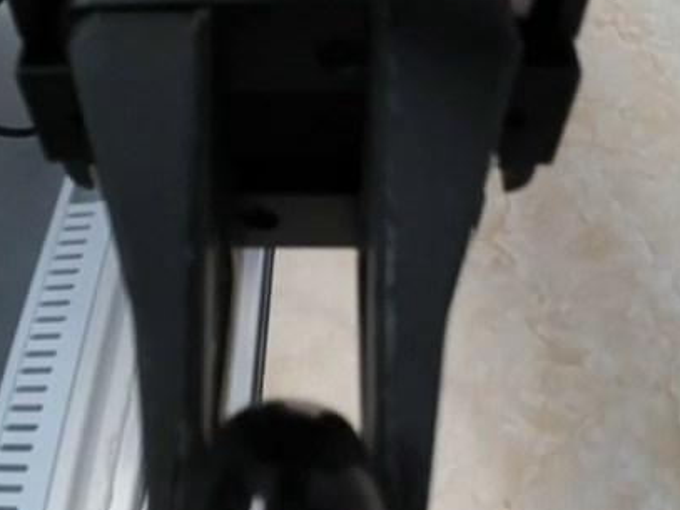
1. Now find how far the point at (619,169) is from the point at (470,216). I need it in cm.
37.8 centimetres.
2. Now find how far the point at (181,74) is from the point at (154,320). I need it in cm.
3.5 centimetres.
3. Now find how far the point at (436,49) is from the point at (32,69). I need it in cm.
6.9 centimetres.
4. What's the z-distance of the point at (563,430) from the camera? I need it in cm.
36.5 centimetres.
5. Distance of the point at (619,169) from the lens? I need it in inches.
18.3 inches.
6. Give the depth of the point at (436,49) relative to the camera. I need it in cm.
12.0 centimetres.
